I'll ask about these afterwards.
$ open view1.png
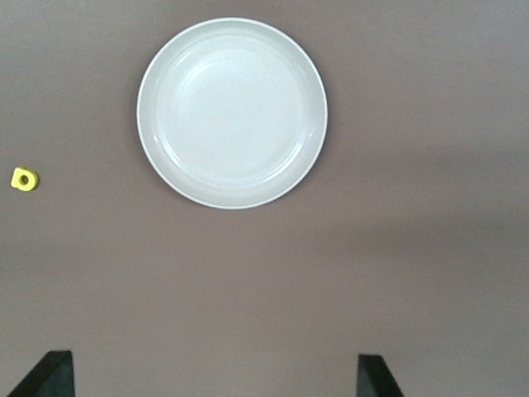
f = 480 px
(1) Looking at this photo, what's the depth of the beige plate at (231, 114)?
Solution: 51.8 cm
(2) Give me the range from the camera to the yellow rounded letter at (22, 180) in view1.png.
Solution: 53.4 cm
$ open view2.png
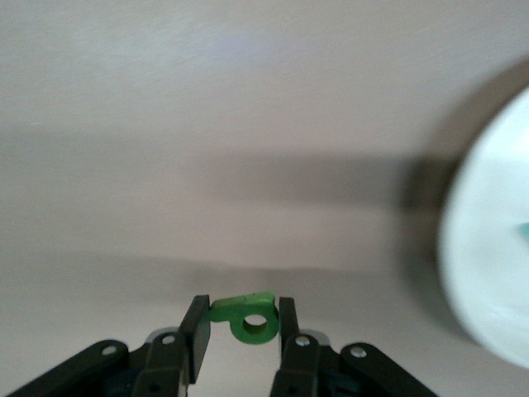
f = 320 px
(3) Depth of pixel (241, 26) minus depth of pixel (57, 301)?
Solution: -4.8 cm
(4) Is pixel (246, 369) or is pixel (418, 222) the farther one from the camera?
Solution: Pixel (246, 369)
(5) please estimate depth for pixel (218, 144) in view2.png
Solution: 18.9 cm
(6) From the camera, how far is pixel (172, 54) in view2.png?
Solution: 17.6 cm
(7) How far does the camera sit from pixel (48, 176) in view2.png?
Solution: 19.6 cm
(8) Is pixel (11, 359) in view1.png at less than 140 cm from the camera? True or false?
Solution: True
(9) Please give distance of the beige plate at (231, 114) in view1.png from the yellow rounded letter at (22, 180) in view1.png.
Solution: 24.7 cm
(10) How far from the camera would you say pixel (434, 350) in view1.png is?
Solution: 61.4 cm
